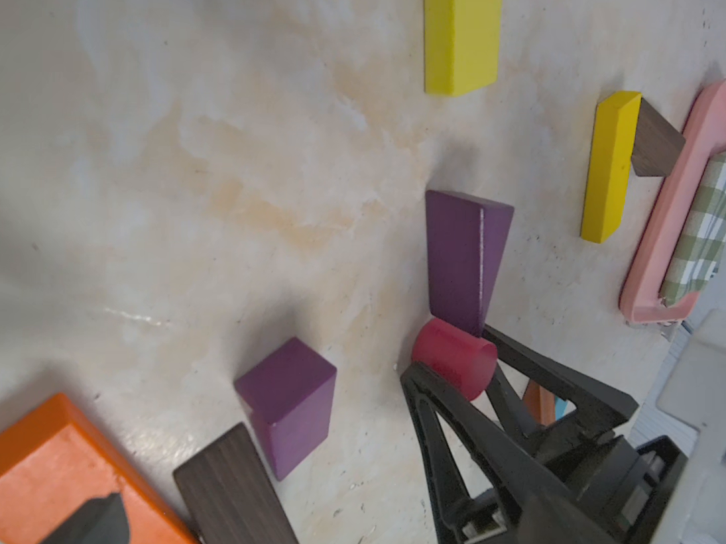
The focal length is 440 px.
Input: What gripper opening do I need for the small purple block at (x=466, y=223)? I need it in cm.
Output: Around 3.0 centimeters across.
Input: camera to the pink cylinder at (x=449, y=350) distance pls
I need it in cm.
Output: Somewhere near 21.4 centimeters.
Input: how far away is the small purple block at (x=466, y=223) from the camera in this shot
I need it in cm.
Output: Estimated at 18.6 centimeters.
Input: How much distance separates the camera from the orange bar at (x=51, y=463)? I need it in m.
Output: 0.114 meters from the camera.
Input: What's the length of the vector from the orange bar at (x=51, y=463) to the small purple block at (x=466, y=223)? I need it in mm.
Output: Around 162 millimeters.
